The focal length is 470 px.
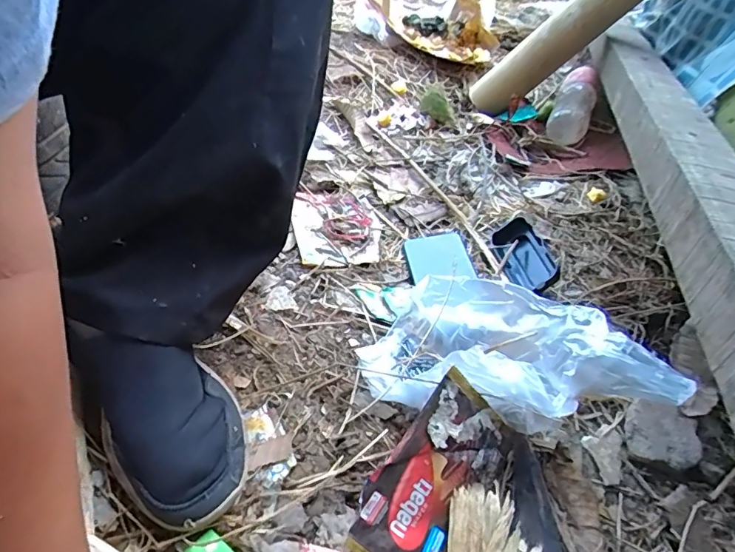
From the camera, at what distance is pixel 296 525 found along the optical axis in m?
0.357

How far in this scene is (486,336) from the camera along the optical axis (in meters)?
0.424

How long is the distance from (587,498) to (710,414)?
0.198 metres

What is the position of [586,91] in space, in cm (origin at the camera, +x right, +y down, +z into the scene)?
(40.6, -34.2, 86.6)

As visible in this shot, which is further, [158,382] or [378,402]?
[378,402]

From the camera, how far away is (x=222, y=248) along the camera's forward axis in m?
0.373

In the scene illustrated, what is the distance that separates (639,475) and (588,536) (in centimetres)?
8.7

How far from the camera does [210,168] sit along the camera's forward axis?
1.161 feet

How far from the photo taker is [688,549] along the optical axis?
35.9cm

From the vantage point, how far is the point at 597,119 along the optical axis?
85.7 centimetres

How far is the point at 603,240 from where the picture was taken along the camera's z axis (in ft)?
2.020

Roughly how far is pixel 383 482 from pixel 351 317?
0.196m

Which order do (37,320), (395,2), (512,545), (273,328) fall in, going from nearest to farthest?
(37,320) → (512,545) → (273,328) → (395,2)

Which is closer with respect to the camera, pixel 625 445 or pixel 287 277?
pixel 625 445

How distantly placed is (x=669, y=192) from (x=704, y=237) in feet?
0.313

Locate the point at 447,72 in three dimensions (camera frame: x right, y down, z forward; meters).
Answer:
(0.166, -0.419, 0.966)

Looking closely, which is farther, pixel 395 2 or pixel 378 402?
pixel 395 2

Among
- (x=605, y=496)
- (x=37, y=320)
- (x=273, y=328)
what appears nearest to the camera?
(x=37, y=320)

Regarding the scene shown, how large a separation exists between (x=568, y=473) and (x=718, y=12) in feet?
2.465

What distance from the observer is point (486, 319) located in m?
0.430

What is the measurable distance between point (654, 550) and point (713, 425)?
0.549 feet

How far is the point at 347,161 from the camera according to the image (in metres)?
0.726

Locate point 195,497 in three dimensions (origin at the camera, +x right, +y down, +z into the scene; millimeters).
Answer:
(-121, 156, 329)
